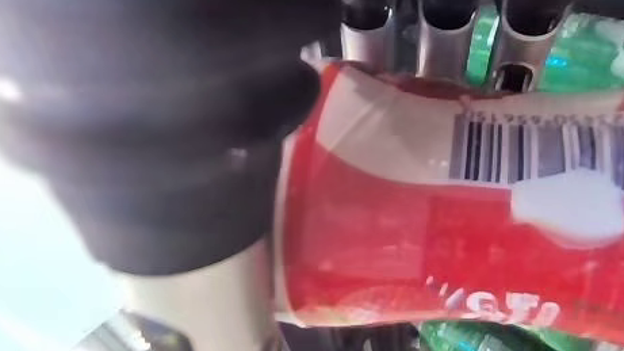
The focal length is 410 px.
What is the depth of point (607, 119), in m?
0.090
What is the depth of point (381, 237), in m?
0.086
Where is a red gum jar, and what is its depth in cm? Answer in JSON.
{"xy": [490, 226], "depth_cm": 8.5}
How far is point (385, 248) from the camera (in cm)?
8.6
